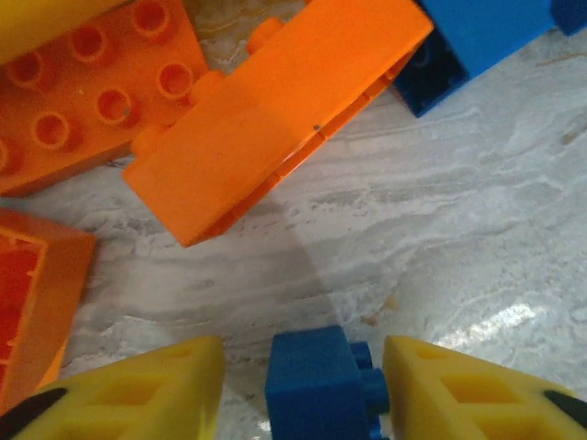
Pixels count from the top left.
distance from camera to the small blue brick at (316, 379): 0.068 m.
line length the small blue brick at (316, 379) to the point at (194, 242): 0.037 m.
distance to the point at (223, 426) minus distance to the point at (194, 242): 0.026 m.
d(the point at (223, 426), the point at (279, 327)): 0.033 m.
camera depth of the point at (202, 296): 0.100 m.
camera-to-point at (242, 104) distance: 0.068 m.
